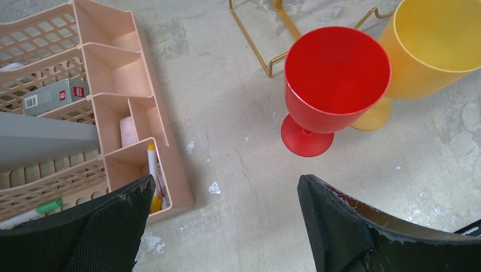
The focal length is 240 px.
How far does the hand need to go straight ahead to be even with the yellow goblet at <437, 51> (millimeters)? Roughly is fine. 151 mm.
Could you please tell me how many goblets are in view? There are two goblets in view.
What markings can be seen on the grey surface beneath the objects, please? The grey surface has scattered whitish spots and blotches.
I need to know whether the red goblet at <334, 85> is less than 100 mm from the hand's fingertips. Return a boolean. False
Does the yellow goblet at <437, 51> appear on the left or right relative to the tool tip? Right.
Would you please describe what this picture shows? A gripper's dark fingers reach over a grey surface with a red goblet and a yellow goblet near a gold-coloured wire frame on the right, and a pale pink plastic organizer holding small items on the left.
